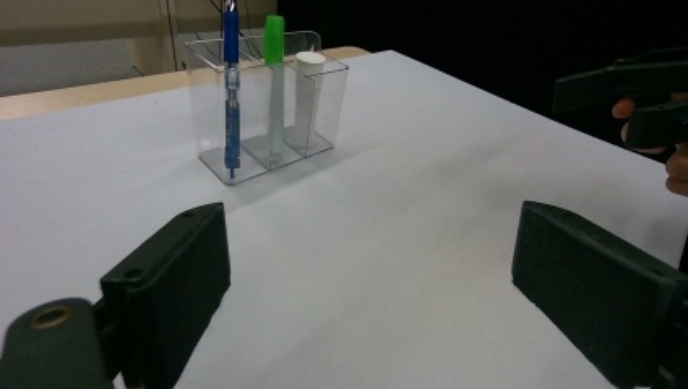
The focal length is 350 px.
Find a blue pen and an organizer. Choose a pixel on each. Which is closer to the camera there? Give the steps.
Blue pen: at (232, 141), depth ≈ 27.7 cm
Organizer: at (279, 143), depth ≈ 31.1 cm
Comparison: 27.7 < 31.1
Closer: blue pen
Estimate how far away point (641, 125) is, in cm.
19.0
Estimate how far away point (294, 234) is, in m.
0.269
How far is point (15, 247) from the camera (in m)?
0.222
